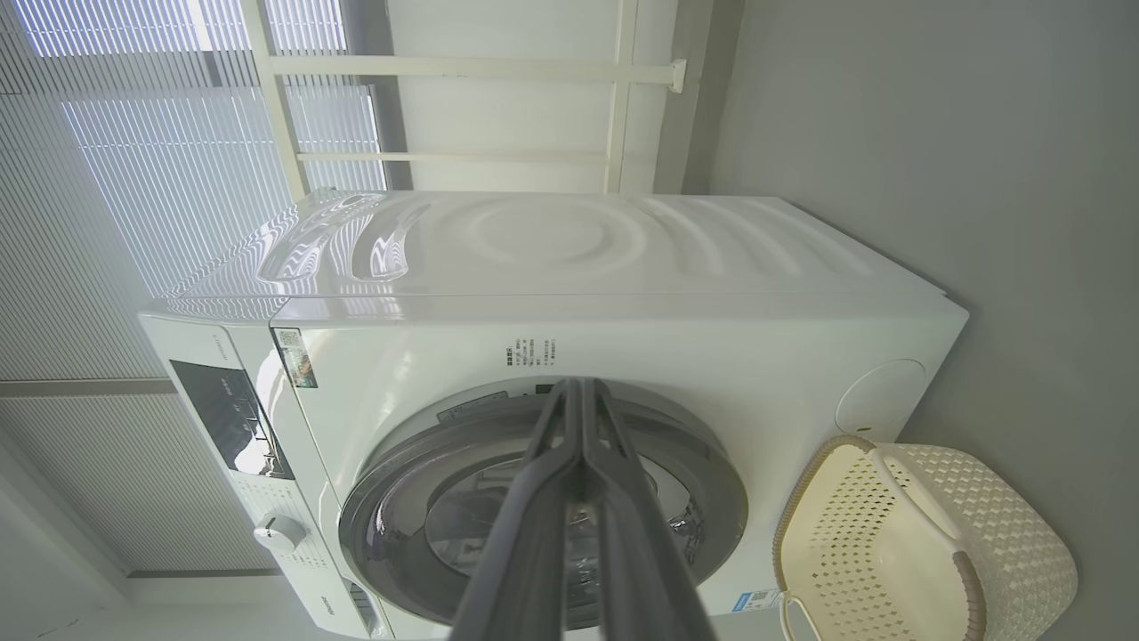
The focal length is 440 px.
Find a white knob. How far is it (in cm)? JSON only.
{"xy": [279, 535], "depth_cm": 52.2}
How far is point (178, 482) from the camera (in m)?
1.513
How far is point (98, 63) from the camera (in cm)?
88.3
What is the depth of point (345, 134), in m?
1.059
